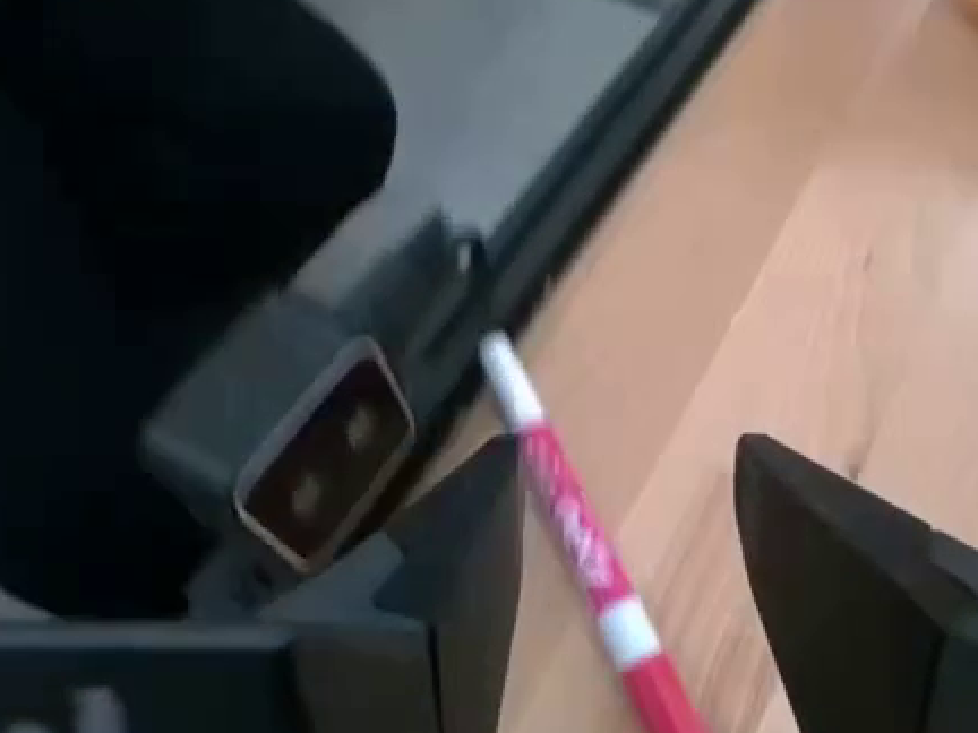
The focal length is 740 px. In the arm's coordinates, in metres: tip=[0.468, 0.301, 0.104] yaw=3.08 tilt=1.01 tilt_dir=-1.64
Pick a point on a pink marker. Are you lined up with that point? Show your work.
Pink marker: at (580, 541)
Where the gripper would land if lowered vertically: (590, 648)
Offset right in the image: about -0.002 m
Offset up in the image: about 0.024 m
Image right, in the arm's axes = (cos(yaw), sin(yaw)) = (cos(3.08), sin(3.08)) = (-0.998, 0.062)
Image up, in the arm's axes = (-sin(yaw), cos(yaw)) = (-0.062, -0.998)
Move = offset right * image right + offset up * image up = -0.002 * (-0.998, 0.062) + 0.024 * (-0.062, -0.998) = (0.001, -0.024) m
Target = tip + move = (0.468, 0.301) + (0.001, -0.024) = (0.469, 0.277) m
Length of the move = sqrt(0.001^2 + (-0.024)^2) = 0.024 m
Lined up (within 0.02 m)? 0.024 >= 0.02, so no
